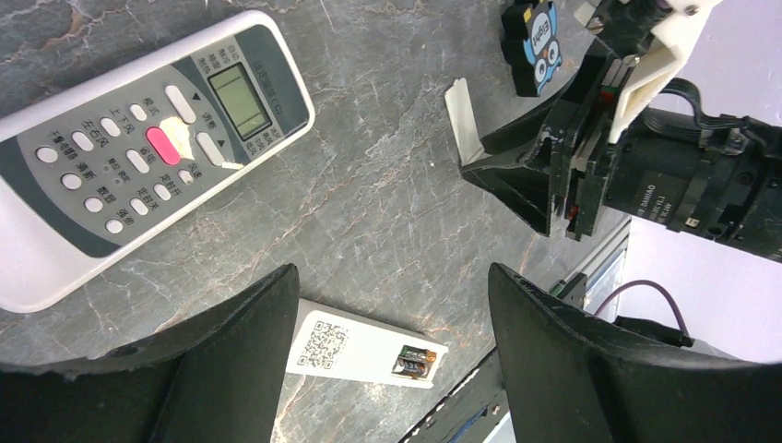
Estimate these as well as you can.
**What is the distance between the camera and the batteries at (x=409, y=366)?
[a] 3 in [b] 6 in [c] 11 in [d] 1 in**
c

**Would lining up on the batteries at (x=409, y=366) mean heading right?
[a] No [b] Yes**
b

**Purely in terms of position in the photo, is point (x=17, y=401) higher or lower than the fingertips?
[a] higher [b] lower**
b

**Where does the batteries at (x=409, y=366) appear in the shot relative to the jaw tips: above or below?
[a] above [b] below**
b

